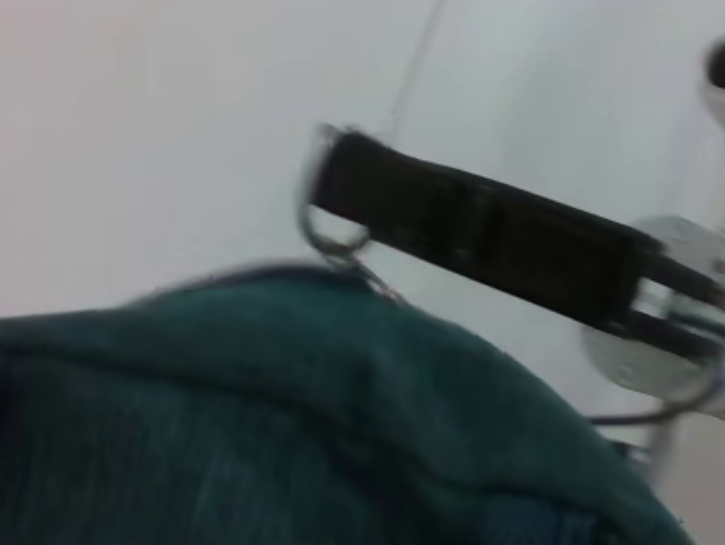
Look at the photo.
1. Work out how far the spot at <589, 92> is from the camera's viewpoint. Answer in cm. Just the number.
100.8
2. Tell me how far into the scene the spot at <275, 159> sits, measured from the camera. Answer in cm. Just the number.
66.9
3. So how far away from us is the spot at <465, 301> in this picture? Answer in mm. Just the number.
937
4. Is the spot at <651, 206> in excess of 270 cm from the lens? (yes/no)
No
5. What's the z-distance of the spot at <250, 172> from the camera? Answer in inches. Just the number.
25.8
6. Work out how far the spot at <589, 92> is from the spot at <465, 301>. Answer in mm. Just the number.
237
